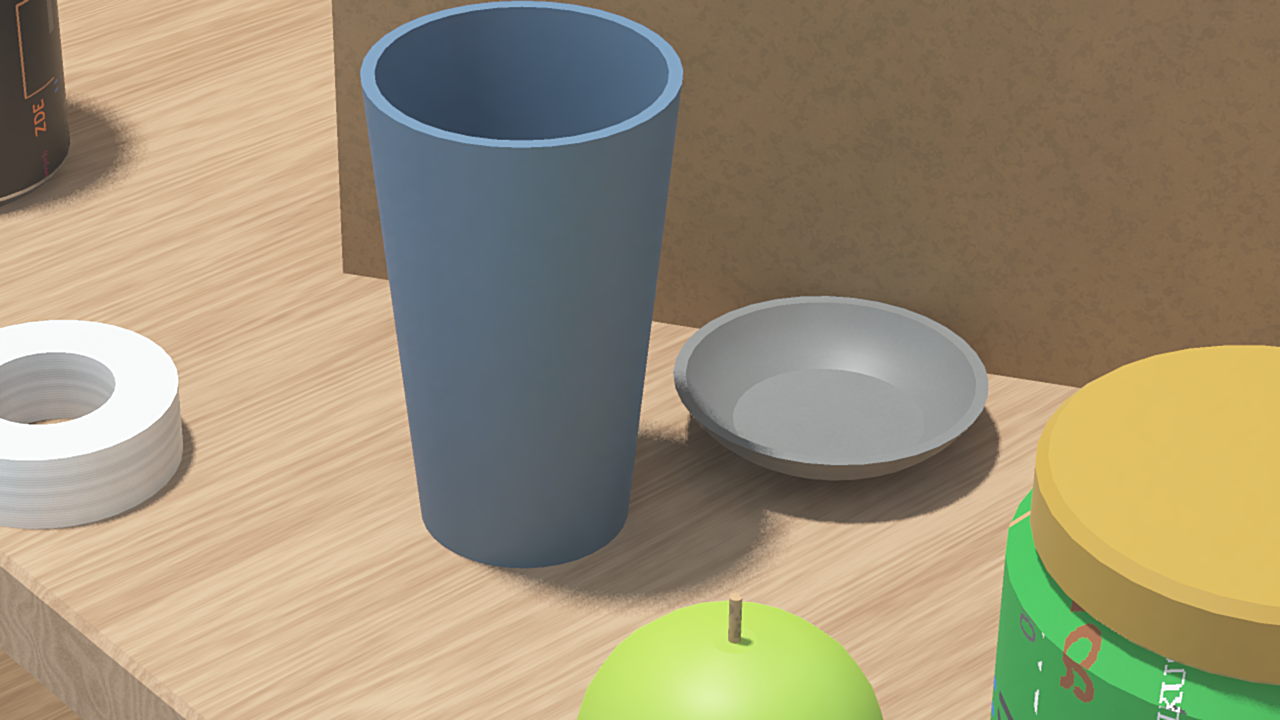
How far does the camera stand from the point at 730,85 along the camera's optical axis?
77.3 centimetres

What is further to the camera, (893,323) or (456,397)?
(893,323)

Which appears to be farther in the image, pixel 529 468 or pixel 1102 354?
pixel 1102 354

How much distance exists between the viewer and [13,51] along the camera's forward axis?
0.837 metres

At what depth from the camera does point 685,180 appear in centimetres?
79.0

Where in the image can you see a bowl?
[830, 386]

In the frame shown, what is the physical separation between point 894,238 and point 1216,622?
30.0 centimetres

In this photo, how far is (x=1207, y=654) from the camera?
49.6cm

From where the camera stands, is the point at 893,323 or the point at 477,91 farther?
the point at 893,323

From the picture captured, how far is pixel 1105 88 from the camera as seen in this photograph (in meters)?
0.747

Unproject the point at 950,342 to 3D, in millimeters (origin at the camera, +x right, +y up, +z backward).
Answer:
(76, 4, -777)

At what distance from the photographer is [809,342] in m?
0.791

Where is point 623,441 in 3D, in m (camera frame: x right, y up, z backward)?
(-0.004, -0.018, -0.717)

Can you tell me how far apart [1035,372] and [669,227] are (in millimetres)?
98

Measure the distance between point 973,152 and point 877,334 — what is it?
0.054 metres

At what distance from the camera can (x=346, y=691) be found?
68.4 centimetres

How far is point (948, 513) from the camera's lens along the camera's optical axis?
2.439ft

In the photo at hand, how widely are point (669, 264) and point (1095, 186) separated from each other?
111 mm
